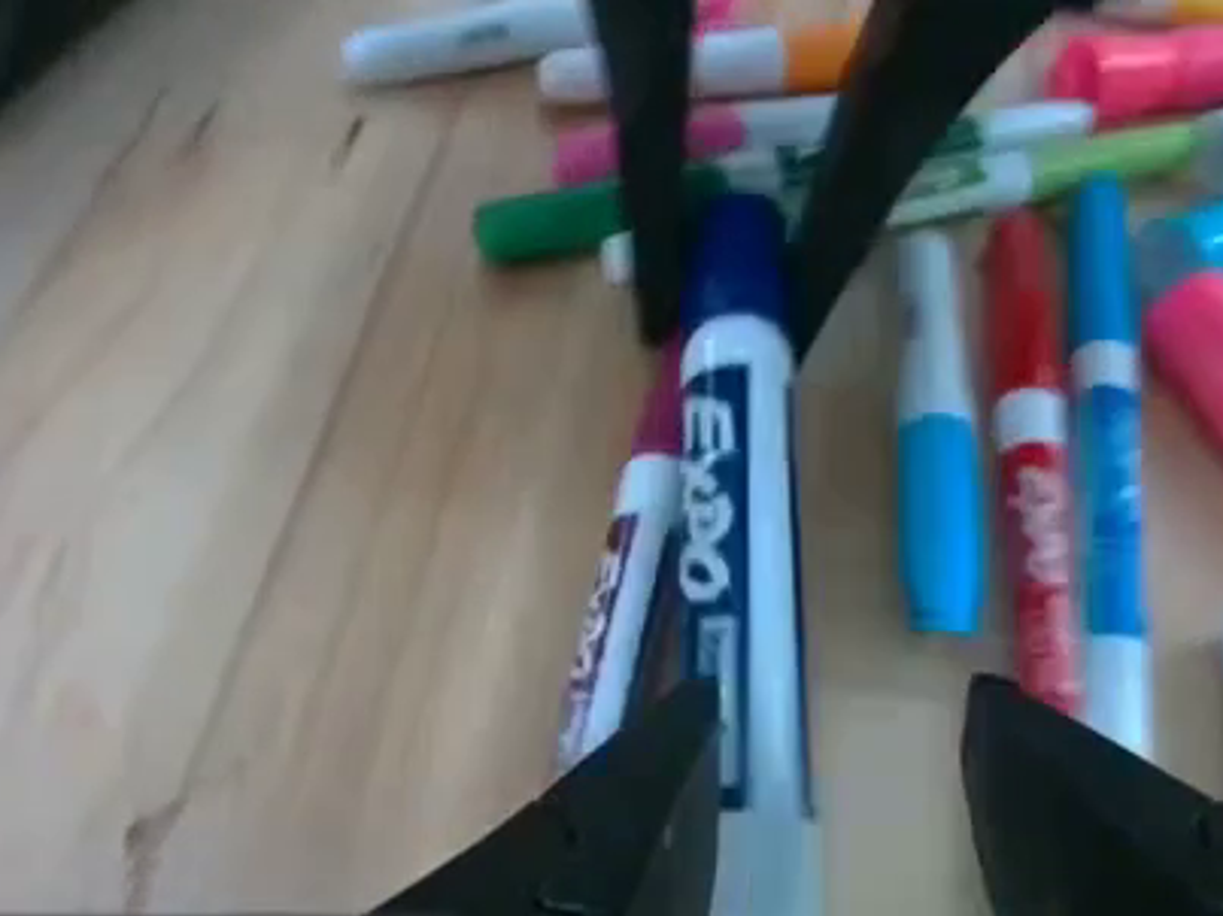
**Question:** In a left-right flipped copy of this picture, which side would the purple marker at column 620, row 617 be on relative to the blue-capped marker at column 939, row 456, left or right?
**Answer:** right

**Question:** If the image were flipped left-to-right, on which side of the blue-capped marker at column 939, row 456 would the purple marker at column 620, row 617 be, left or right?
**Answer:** right

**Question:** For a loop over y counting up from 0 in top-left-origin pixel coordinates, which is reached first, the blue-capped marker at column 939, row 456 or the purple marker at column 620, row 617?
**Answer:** the blue-capped marker

